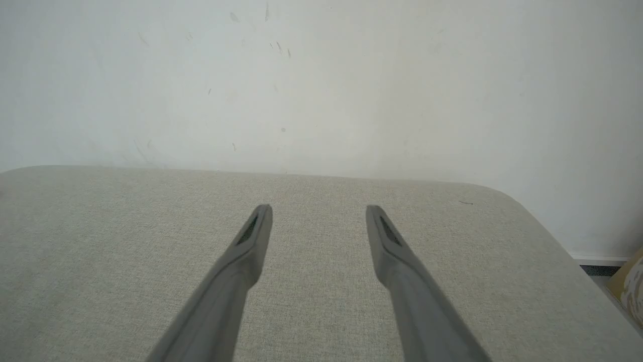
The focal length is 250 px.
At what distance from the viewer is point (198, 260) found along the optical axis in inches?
10.56

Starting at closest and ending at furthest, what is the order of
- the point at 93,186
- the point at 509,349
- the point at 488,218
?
the point at 509,349, the point at 488,218, the point at 93,186

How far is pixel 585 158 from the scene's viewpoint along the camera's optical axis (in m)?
0.502

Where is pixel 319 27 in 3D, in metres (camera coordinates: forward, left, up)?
(0.438, -0.001, 0.270)

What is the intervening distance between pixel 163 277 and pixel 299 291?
0.458ft

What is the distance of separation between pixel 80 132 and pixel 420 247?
32.79 inches

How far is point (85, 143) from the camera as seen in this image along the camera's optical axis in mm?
641

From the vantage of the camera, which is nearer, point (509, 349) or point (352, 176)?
point (509, 349)

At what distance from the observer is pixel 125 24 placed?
46.9 centimetres

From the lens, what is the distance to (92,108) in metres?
0.581

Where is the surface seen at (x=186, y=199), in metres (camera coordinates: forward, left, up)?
(0.374, 0.200, -0.030)

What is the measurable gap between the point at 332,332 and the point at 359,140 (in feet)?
1.329

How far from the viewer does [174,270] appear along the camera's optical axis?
25.8 cm

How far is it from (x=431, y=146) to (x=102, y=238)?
1.890 ft

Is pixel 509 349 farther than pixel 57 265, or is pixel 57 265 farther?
pixel 57 265

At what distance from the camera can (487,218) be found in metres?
0.357

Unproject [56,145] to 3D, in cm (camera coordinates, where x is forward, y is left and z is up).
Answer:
(65.5, 72.0, 9.5)

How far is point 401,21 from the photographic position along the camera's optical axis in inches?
16.47

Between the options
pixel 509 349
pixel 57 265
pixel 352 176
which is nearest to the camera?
pixel 509 349

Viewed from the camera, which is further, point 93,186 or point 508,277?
point 93,186

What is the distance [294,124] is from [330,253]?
33.8cm

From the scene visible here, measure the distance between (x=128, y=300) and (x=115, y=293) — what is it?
0.062 feet

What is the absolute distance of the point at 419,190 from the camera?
0.417 m
